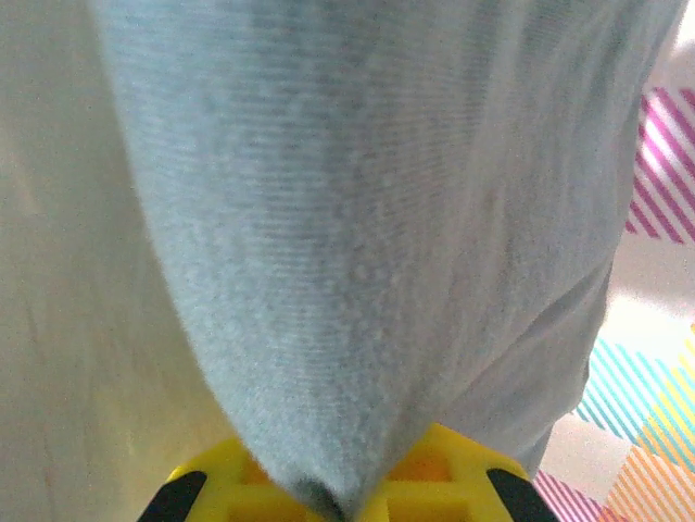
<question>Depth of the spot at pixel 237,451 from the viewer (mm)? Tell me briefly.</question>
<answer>68 millimeters or so.</answer>
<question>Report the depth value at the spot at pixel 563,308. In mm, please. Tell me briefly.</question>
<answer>Depth: 229 millimeters.</answer>
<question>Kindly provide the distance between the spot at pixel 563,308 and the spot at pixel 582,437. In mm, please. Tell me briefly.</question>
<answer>Somewhere around 205 millimeters.</answer>
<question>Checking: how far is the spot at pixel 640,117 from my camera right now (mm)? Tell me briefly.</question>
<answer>Looks like 242 millimeters.</answer>
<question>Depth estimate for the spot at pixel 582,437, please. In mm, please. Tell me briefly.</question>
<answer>Estimated at 364 millimeters.</answer>
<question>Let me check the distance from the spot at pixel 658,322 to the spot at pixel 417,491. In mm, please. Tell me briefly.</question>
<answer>305 millimeters</answer>
